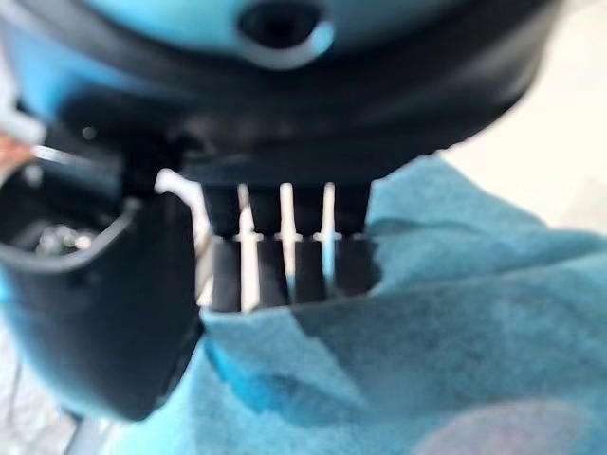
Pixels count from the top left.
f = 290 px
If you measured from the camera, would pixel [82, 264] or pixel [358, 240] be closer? pixel [82, 264]
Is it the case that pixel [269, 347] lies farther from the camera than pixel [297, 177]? yes
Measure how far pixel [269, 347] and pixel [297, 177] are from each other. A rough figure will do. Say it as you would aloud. seven centimetres
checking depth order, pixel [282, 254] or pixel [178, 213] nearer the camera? pixel [178, 213]
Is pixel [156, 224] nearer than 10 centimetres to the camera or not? yes
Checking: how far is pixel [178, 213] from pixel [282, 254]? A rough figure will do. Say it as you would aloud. six centimetres
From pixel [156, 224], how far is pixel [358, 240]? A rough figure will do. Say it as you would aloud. nine centimetres
